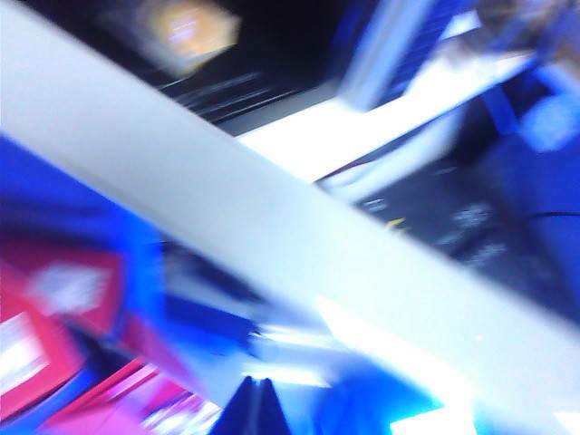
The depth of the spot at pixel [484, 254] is 76.0 centimeters.
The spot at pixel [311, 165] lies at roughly 46.4 centimeters from the camera.
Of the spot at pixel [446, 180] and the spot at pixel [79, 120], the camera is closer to the spot at pixel [79, 120].
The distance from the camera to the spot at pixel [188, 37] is 40.4 centimeters.
